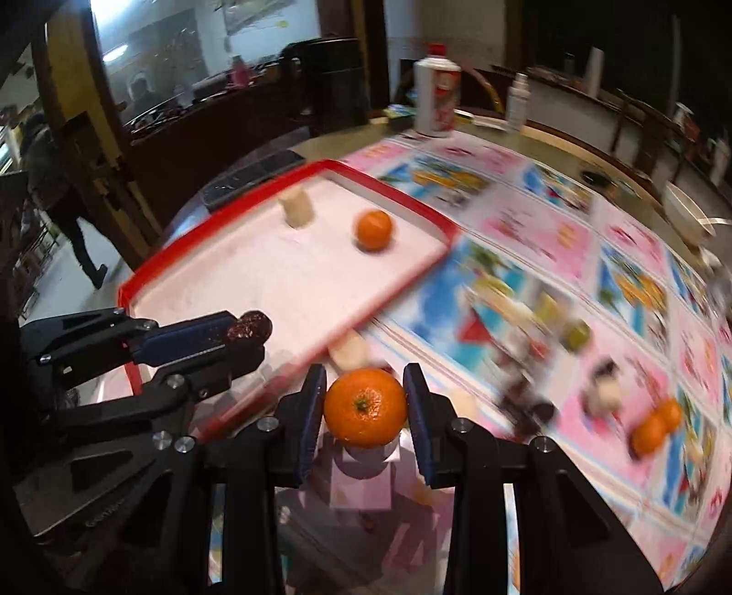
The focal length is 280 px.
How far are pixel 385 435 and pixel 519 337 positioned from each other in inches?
6.11

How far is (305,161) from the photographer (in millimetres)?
383

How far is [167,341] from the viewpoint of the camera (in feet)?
0.348

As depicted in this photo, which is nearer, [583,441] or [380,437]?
[380,437]

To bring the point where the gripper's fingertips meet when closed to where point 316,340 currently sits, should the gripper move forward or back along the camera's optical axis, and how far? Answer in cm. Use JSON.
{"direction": "forward", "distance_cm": 7.5}

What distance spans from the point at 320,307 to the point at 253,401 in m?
0.093

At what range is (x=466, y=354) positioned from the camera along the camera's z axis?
0.193 metres

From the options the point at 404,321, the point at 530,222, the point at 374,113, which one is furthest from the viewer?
the point at 374,113

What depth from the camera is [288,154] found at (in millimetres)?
399

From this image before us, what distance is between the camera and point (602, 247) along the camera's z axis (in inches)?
9.97

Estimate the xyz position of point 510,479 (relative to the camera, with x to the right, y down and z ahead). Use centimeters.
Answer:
(4.4, 5.3, 6.2)

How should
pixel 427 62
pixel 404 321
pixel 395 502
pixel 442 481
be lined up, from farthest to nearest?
pixel 427 62
pixel 404 321
pixel 395 502
pixel 442 481

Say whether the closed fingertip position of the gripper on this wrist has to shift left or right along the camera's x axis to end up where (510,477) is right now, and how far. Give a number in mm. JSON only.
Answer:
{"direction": "right", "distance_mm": 42}

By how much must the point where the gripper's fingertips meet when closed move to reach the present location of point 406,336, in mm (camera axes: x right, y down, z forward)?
(31, -10, 76)

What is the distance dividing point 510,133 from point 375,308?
577 millimetres

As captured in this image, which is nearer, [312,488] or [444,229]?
[312,488]

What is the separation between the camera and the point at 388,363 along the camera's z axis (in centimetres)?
19.4

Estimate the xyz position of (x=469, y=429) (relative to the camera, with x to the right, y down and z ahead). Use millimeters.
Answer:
(32, 38, 74)

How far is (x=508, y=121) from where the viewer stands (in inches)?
19.81

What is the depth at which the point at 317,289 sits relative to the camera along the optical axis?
232mm

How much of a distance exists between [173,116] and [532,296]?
53.82 inches

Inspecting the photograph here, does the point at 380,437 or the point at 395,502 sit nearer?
the point at 380,437

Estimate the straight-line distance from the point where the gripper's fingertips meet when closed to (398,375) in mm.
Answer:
62

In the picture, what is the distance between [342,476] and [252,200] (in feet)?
0.940

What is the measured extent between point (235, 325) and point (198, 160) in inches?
48.99

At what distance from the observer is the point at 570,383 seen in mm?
167

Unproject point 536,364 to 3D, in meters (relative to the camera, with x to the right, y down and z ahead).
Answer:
(0.132, 0.048, 0.181)
